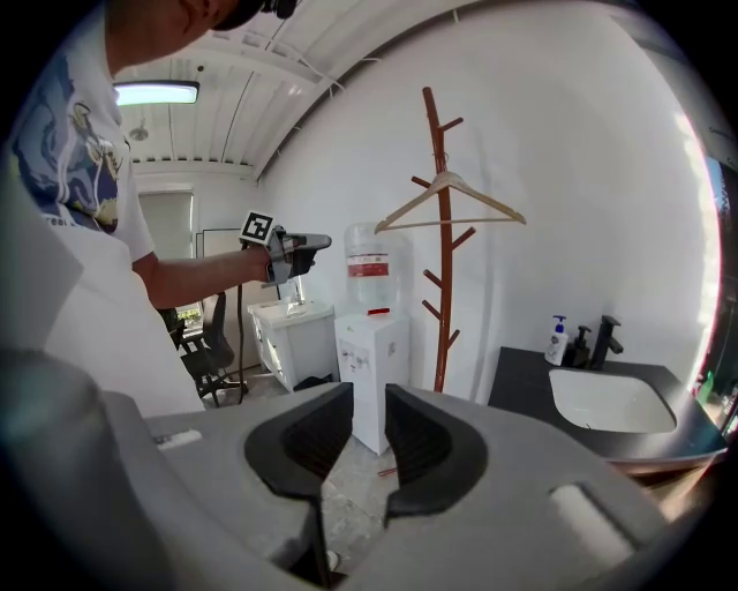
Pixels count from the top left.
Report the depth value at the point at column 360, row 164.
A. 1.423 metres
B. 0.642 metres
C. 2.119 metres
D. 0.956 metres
D
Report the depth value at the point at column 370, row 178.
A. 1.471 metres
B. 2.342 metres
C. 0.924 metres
C
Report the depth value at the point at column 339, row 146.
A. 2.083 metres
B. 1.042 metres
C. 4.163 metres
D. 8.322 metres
B
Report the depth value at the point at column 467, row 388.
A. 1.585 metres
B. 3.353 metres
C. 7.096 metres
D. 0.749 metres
D
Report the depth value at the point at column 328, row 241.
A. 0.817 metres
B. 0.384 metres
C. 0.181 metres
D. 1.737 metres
B
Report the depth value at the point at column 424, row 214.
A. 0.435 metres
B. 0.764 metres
B
